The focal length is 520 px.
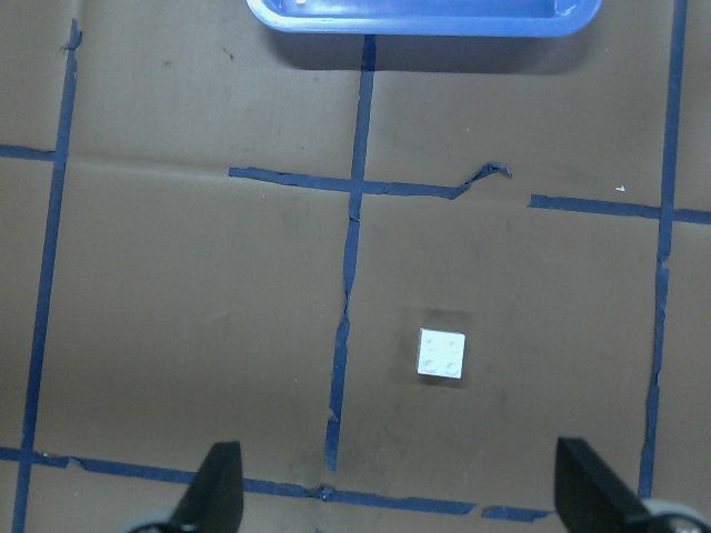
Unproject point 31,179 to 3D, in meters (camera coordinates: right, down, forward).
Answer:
(-0.263, -0.070, 0.415)

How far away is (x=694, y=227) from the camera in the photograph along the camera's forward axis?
392 mm

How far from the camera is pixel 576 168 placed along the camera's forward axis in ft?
1.305

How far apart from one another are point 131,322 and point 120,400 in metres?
0.061

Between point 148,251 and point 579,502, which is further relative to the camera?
point 148,251

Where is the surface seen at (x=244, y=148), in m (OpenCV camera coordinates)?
(-0.089, -0.094, 0.409)

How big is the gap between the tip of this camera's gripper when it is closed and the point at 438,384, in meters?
0.242

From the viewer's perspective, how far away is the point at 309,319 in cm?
40.1

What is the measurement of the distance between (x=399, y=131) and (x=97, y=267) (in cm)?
26.2

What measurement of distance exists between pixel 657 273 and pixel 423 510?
25.2 centimetres

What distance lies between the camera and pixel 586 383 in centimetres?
39.1

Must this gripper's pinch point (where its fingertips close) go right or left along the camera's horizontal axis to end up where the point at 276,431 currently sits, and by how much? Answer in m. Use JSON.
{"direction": "left", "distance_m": 0.075}

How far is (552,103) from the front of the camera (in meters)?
0.401

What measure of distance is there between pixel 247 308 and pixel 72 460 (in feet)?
0.597

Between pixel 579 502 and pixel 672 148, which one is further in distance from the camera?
pixel 672 148

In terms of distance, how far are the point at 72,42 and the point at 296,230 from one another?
0.788ft

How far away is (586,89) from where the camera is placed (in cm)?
40.0

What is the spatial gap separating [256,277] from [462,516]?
241mm

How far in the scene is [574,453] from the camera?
0.134 metres

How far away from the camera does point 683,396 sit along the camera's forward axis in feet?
1.271

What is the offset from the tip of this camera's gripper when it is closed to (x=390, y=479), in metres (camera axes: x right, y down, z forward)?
(0.013, 0.104, 0.233)

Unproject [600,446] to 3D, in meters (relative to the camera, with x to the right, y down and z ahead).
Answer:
(0.183, 0.136, 0.388)

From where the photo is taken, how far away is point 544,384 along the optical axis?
1.286ft

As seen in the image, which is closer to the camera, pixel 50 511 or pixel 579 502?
pixel 579 502

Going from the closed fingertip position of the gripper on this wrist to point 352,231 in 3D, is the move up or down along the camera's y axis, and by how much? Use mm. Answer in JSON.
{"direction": "up", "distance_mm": 85}
